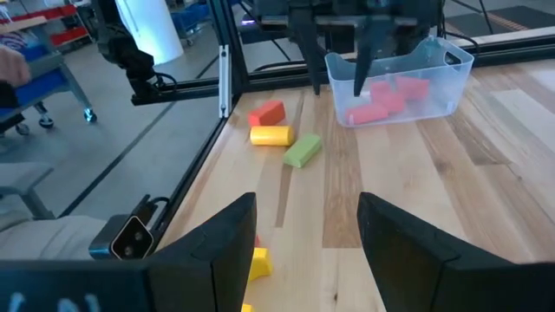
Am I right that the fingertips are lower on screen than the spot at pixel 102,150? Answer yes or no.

Yes.

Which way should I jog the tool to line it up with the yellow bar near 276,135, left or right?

Left.

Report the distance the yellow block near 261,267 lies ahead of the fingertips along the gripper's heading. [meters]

0.108 meters from the fingertips.

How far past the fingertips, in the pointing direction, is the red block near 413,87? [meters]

0.303 meters.

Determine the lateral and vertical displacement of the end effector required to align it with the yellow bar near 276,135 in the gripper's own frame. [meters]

Go 0.018 meters left and 0.061 meters down.

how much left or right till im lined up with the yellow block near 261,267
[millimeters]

Best guess: 28 millimeters left.

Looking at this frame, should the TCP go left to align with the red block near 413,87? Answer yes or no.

No

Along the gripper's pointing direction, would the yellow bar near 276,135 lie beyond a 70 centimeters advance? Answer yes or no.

No

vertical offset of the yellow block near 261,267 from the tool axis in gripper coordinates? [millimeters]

The gripper should go 128 millimeters down.

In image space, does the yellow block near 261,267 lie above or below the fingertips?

In the 2D image, the yellow block near 261,267 is below the fingertips.

